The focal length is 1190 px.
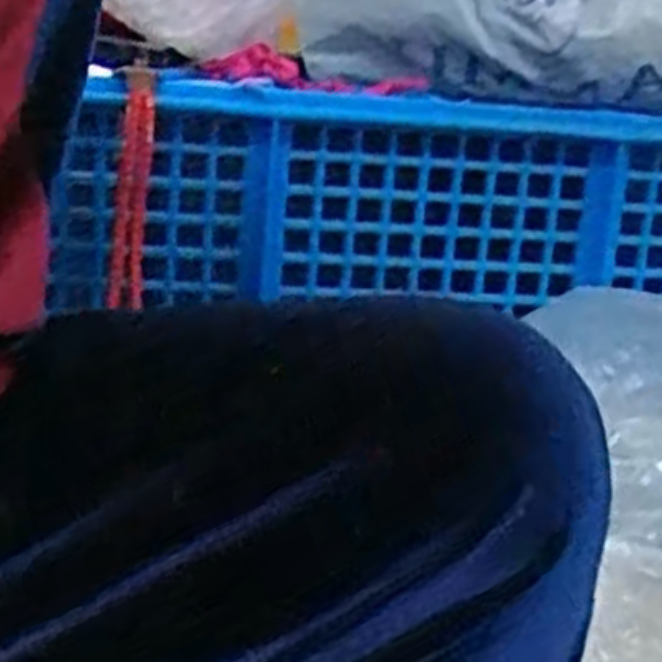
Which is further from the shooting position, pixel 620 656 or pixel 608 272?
pixel 608 272

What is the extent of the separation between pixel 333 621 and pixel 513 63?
1.049ft

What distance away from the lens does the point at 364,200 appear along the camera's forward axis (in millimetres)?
561

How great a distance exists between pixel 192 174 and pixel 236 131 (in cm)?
2.8

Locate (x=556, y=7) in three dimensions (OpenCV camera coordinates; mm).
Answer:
(106, -153, 561)

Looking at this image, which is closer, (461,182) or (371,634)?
(371,634)

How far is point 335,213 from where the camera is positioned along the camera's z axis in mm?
560

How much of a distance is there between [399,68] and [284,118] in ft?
0.26

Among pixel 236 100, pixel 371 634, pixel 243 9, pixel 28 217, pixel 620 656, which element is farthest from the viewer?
pixel 243 9

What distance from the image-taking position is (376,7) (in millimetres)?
589

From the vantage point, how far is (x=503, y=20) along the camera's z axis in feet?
1.87

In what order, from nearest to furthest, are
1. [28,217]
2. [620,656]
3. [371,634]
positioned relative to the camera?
[28,217]
[371,634]
[620,656]

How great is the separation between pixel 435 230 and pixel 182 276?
12.3 cm

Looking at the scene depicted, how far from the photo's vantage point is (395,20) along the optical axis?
22.99 inches

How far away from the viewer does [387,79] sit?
23.55 inches

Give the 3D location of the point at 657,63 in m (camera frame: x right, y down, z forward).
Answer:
(0.151, -0.124, 0.549)

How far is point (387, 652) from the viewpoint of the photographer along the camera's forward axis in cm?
34.9

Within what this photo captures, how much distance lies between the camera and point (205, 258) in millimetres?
551

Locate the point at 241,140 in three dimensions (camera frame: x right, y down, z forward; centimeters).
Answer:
(-4.1, -8.8, 54.7)

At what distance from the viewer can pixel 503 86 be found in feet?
1.90

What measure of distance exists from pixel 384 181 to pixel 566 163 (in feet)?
0.28

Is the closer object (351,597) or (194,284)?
(351,597)

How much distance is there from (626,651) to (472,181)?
0.738 ft
